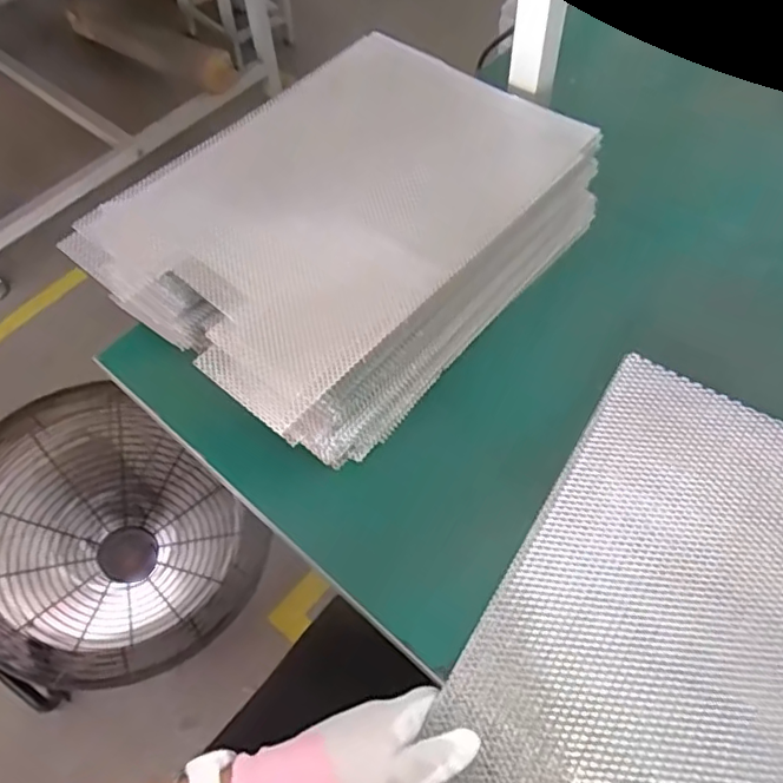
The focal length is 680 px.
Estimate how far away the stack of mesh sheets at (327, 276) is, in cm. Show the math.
Endpoints: (558, 112), (261, 423)
True span ~ 36.1 cm
Span in the image = sqrt((558 - 261)**2 + (423 - 112)**2) = 430 px
Distance from the camera = focal length * true span / span in the image = 680 * 36.1 / 430 = 57.1 cm
